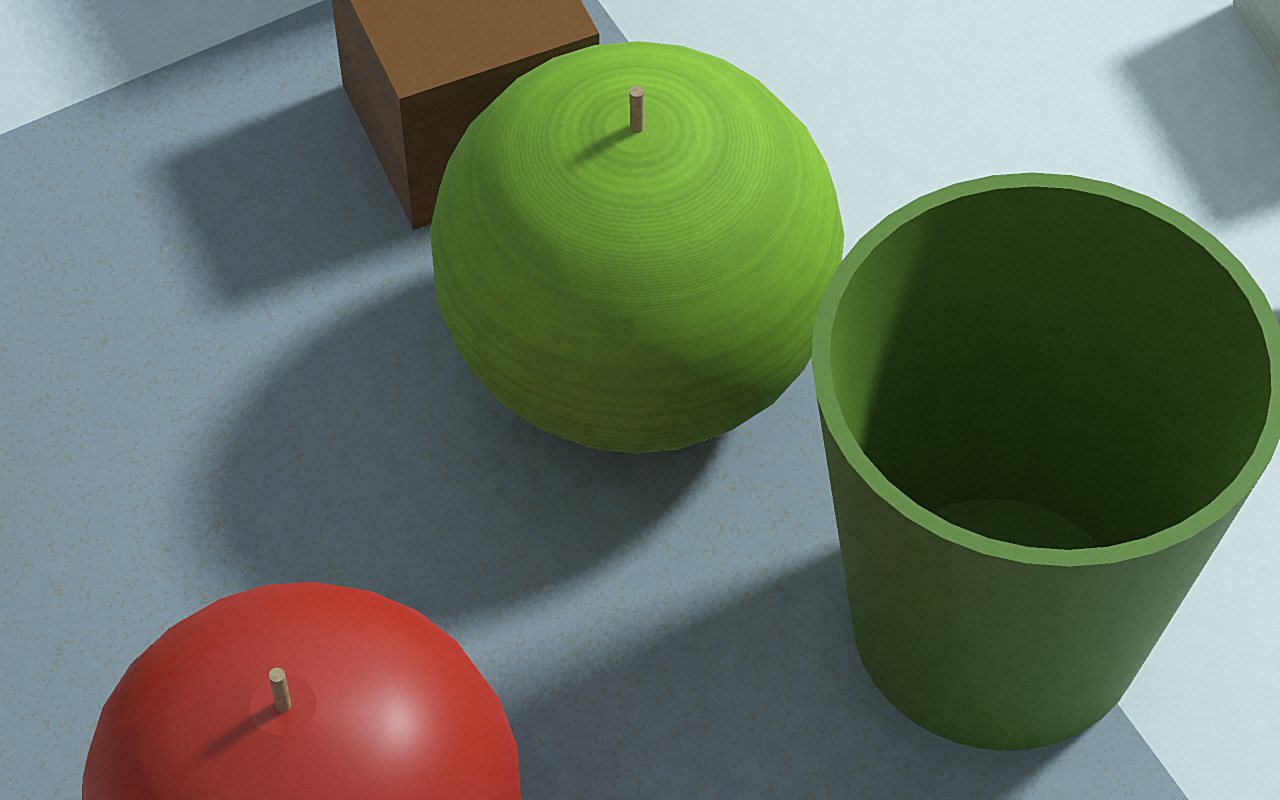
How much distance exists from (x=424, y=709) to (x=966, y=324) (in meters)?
0.12

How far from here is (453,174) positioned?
550 millimetres

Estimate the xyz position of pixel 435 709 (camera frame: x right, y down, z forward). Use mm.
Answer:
(-33, 50, 480)

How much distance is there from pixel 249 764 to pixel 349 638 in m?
0.03

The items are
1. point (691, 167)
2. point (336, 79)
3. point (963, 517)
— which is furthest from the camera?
point (336, 79)

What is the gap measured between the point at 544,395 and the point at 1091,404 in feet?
0.33

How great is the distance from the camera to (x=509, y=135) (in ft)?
1.77

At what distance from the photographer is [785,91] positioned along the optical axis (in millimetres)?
631

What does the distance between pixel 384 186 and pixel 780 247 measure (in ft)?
0.38

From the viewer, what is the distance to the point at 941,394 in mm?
543

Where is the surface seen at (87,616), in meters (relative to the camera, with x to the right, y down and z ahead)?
(-0.104, 0.041, 0.560)

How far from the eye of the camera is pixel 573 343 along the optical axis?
1.742 ft

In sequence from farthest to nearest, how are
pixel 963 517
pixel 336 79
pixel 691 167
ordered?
pixel 336 79 > pixel 963 517 > pixel 691 167

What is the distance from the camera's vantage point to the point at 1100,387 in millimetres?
539

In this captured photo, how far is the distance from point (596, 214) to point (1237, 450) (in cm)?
11.9

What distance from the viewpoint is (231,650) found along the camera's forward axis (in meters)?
0.48

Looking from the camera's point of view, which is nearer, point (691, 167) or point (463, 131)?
point (691, 167)

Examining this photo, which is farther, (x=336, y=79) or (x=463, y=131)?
(x=336, y=79)

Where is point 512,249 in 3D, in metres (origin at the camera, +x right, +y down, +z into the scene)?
(-0.023, -0.027, 0.532)

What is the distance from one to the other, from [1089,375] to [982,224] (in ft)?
0.14

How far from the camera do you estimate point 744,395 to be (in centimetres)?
54.5

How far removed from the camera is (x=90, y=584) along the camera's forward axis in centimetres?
56.4
